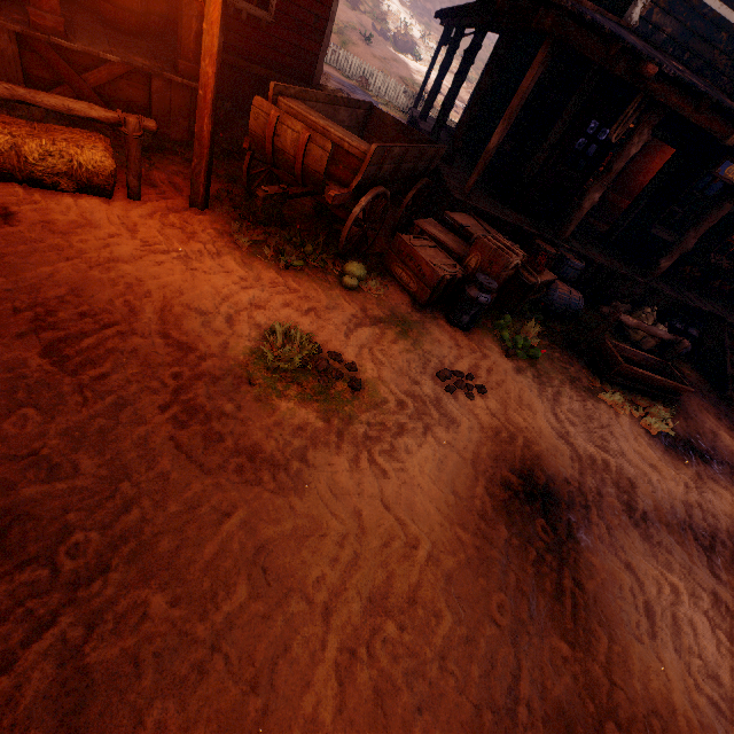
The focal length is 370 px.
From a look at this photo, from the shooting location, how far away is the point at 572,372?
588cm

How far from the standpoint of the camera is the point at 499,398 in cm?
464

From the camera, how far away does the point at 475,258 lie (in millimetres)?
5473

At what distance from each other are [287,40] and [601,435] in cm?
993

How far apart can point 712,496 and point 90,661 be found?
679 cm

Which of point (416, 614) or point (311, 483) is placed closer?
point (416, 614)

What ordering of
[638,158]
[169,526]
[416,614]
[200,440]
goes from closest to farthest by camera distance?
1. [169,526]
2. [416,614]
3. [200,440]
4. [638,158]

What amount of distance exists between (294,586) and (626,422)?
5.33 meters

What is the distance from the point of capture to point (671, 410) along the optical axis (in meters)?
6.16

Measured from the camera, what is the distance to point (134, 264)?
3787 millimetres

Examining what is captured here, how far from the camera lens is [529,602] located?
2.86 m

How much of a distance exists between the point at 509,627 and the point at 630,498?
2.55 metres

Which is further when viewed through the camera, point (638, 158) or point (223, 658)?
point (638, 158)

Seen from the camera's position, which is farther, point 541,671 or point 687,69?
point 687,69

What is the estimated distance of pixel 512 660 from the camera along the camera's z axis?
2514 mm

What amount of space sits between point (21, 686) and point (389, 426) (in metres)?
2.75

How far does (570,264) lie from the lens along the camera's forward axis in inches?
276

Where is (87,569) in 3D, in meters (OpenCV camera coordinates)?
(-1.53, 1.11, 2.01)

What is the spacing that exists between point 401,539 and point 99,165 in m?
5.05

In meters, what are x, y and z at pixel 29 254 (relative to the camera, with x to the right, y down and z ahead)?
(-3.10, -1.04, 3.37)

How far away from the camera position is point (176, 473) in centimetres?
252

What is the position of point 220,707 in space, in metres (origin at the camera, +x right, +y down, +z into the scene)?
(-0.73, 1.70, 1.84)

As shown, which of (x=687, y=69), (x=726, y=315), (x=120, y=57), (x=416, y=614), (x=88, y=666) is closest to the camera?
(x=88, y=666)
